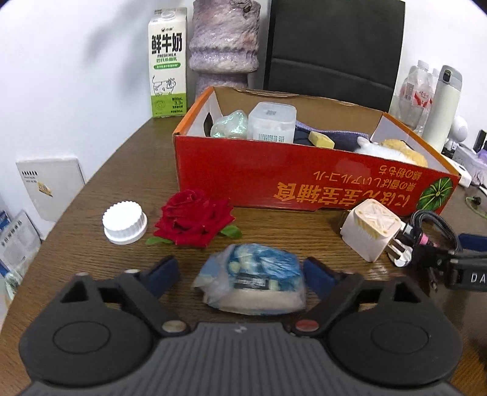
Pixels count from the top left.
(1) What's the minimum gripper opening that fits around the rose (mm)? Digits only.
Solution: 50
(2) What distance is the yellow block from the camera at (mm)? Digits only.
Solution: 230
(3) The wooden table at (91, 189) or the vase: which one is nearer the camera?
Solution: wooden table
